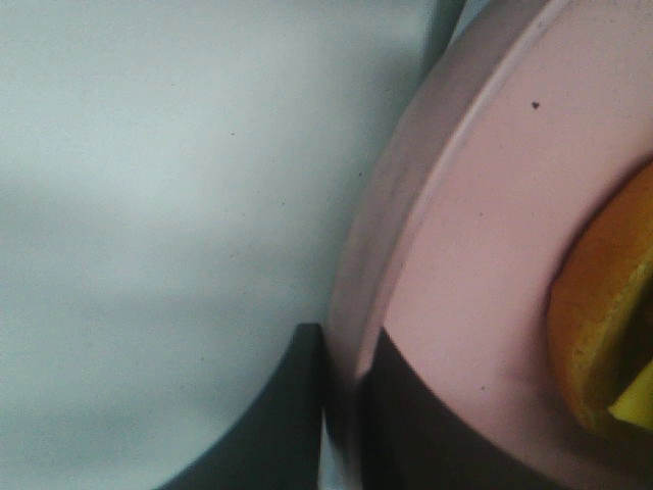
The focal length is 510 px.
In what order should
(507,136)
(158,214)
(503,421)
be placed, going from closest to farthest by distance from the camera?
(507,136) < (503,421) < (158,214)

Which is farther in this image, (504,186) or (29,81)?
(29,81)

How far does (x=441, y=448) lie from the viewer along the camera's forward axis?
71 mm

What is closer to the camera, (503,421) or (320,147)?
(503,421)

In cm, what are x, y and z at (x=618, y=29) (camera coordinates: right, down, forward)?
(6.5, -4.4, 11.4)

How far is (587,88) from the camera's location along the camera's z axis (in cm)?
12.0

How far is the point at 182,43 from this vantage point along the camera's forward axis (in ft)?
0.578

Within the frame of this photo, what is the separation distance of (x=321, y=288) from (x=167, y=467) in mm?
99

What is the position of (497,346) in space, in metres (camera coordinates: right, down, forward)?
(0.048, 0.034, 0.144)

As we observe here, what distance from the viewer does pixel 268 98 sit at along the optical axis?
0.200m

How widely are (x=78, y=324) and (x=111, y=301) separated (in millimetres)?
13

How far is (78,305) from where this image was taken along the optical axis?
176 millimetres

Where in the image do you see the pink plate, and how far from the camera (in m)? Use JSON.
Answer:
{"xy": [481, 256], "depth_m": 0.132}

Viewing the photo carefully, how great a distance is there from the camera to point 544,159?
12.7cm

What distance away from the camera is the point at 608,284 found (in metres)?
0.137

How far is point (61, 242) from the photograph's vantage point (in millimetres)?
168
